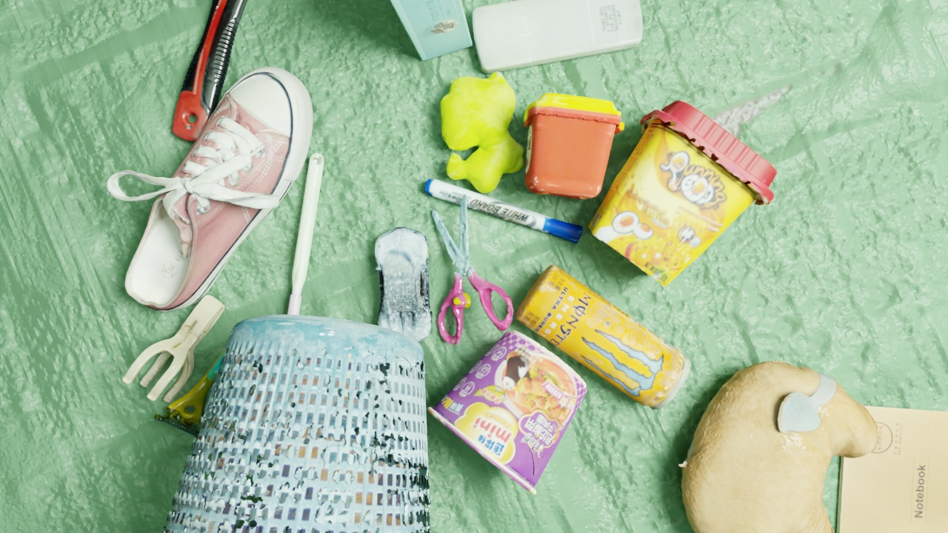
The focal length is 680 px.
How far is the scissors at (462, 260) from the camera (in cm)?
58.9
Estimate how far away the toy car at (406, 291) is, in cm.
60.2
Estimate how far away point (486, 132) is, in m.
0.588
